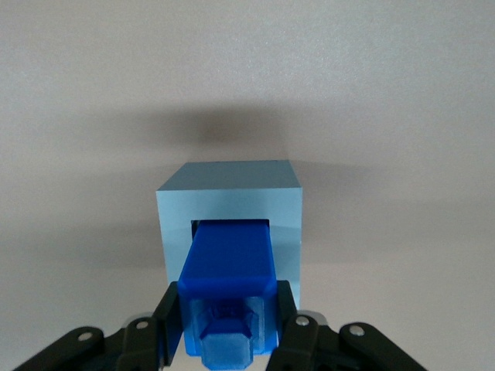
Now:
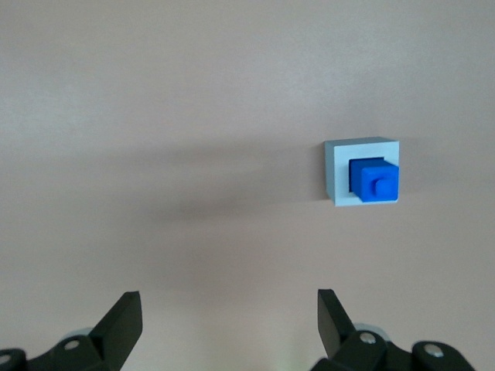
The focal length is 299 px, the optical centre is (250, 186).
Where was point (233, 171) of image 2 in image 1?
[22, 210]
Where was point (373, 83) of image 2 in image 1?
[275, 55]
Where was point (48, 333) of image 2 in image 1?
out of view
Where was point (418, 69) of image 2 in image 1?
[365, 31]
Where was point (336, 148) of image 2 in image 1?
[159, 193]
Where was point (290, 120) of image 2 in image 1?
[116, 120]
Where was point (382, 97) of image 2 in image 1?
[294, 83]
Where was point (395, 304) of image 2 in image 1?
out of view
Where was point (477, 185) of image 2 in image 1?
[460, 253]
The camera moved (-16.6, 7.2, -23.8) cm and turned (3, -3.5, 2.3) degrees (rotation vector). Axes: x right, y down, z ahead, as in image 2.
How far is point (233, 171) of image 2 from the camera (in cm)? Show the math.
Same point in image 1: (22, 210)
Lens distortion: small
Without the rotation = (22, 210) rotated by (-3, 3.5, -2.3) degrees = (50, 233)
Parallax in x = 50 - 233 = -183 px
Pixels from centre = 50 - 250 = -200 px
Depth = (focal length × move right - pixels from centre × move ahead) / parallax = (299 × (-16.6) - (-200) × (-23.8)) / (-183) = (-4963.4 - 4760) / (-183) = -9723.4 / (-183) = 53.1 cm
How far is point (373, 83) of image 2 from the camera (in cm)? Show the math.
Same point in image 1: (275, 55)
Lens distortion: small
Without the rotation = (275, 55) rotated by (-3, 3.5, -2.3) degrees = (288, 71)
Parallax in x = 288 - 373 = -85 px
Pixels from centre = 288 - 250 = 38 px
Depth = (focal length × move right - pixels from centre × move ahead) / parallax = (299 × (-16.6) - 38 × (-23.8)) / (-85) = (-4963.4 - (-904.4)) / (-85) = -4059 / (-85) = 47.8 cm
